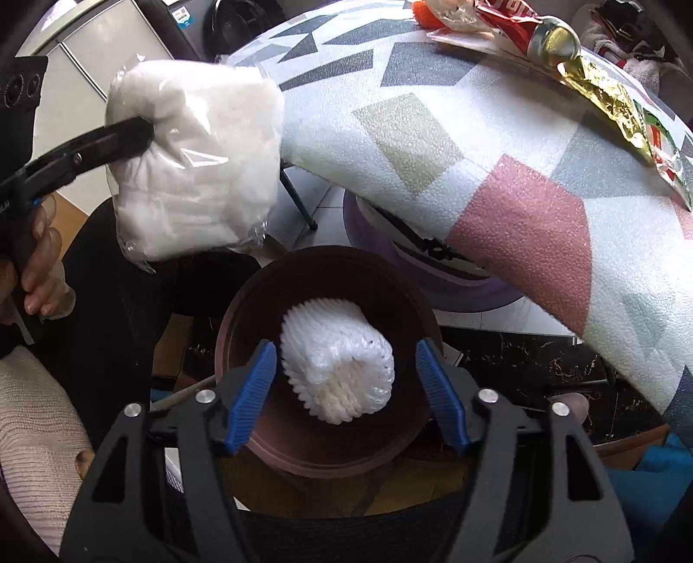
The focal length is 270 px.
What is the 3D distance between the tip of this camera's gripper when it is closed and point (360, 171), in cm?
10.1

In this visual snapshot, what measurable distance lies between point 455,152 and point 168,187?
0.150 m

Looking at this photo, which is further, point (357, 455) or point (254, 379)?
point (357, 455)

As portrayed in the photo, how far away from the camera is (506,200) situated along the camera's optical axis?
0.374 feet

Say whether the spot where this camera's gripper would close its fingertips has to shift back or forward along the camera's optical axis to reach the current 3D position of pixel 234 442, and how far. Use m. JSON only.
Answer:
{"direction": "back", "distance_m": 0.068}

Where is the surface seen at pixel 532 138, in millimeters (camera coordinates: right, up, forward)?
(121, 90, 124)

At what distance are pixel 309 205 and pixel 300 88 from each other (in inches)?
21.67

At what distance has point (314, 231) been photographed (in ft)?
2.427

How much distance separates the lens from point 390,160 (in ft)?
0.464

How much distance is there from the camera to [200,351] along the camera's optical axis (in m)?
0.653

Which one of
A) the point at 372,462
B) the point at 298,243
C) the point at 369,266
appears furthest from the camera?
the point at 298,243

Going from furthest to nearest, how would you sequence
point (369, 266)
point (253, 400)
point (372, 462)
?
1. point (369, 266)
2. point (372, 462)
3. point (253, 400)

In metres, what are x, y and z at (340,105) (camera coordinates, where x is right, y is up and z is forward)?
(-0.005, 0.131, 0.172)

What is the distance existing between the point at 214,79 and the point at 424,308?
261 mm

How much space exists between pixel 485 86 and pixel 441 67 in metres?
0.049

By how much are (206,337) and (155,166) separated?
0.683 meters

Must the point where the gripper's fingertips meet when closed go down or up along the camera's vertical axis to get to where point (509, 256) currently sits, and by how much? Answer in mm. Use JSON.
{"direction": "up", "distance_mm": 47}

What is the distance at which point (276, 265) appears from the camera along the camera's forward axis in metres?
0.317

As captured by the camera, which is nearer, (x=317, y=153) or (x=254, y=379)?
(x=254, y=379)

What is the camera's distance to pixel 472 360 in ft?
1.689

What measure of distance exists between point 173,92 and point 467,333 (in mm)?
616

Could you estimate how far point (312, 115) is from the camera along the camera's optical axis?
6.87 inches

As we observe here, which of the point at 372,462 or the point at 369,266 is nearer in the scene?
the point at 372,462

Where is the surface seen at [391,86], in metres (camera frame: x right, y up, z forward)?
(0.036, 0.152, 0.170)

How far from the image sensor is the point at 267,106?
117mm

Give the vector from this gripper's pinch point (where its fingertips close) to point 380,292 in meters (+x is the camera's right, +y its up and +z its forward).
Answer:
(0.041, 0.017, 0.206)

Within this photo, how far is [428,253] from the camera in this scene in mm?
394
